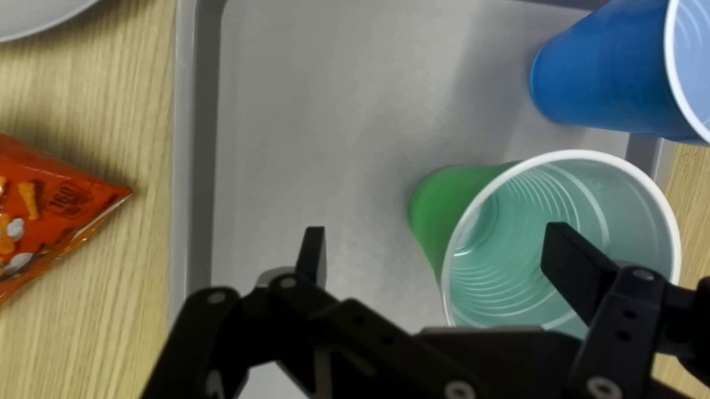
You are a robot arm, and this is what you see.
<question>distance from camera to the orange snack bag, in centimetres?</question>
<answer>20.3 centimeters.</answer>
